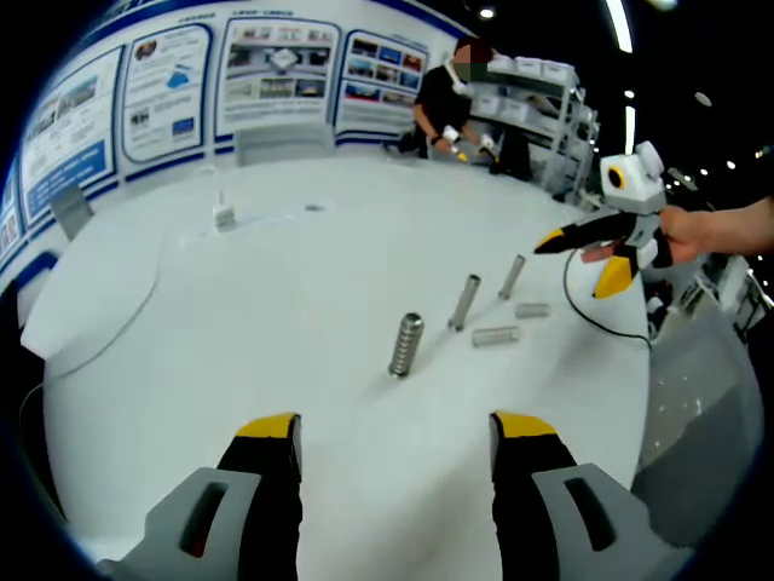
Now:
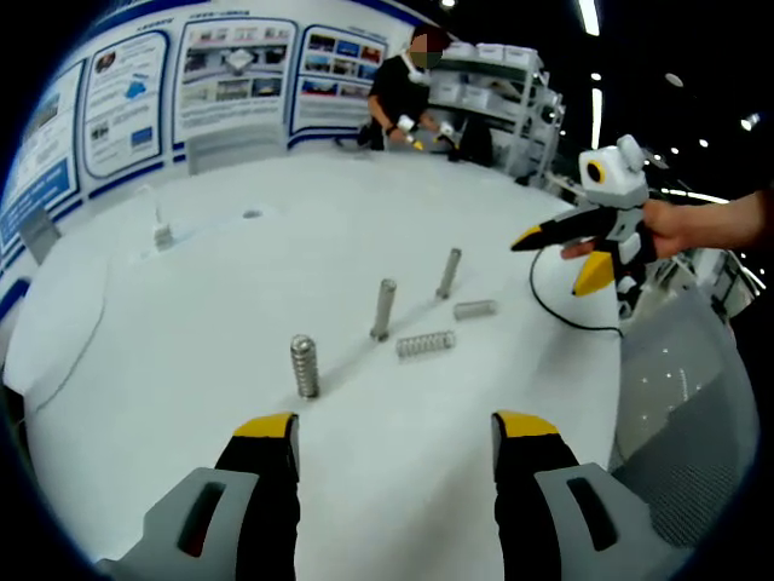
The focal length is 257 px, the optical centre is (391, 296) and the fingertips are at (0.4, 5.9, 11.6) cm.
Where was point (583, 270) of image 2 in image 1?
[603, 274]
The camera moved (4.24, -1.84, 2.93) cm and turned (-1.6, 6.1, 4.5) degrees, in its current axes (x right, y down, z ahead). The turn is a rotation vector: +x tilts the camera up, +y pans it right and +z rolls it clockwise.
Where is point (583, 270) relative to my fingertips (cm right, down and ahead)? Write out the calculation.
Match in image 1: (603, 274)
Lens distortion: too large to triangulate
Estimated depth ~ 16.9 cm
Right of the camera ~ 15.9 cm
Down from the camera ~ -2.1 cm
From the fingertips = (right, down, depth) - fingertips = (15.9, -2.1, 16.9) - (0.4, 5.9, 11.6) = (15.5, -8.0, 5.3) cm
If I closed now, would that point be between the fingertips? no
